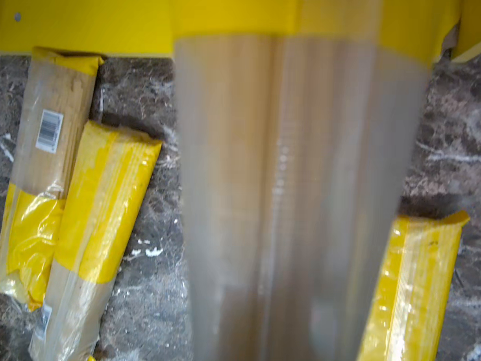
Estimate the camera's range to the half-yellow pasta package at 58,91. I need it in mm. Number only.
274
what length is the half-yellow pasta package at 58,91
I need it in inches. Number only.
10.0
